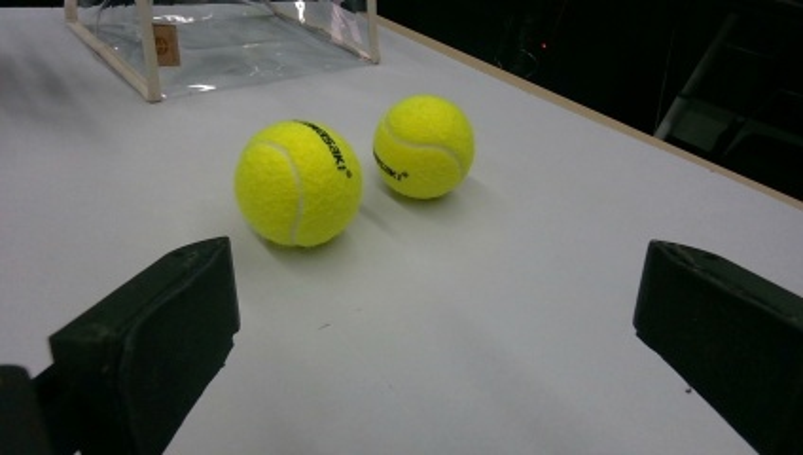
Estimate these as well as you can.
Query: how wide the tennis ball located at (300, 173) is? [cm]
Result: Roughly 6 centimetres.
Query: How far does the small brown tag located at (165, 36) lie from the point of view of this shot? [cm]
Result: Around 32 centimetres.
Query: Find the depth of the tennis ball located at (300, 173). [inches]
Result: The tennis ball located at (300, 173) sits about 8 inches away.
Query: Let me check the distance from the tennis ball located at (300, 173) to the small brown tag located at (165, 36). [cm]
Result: Roughly 22 centimetres.
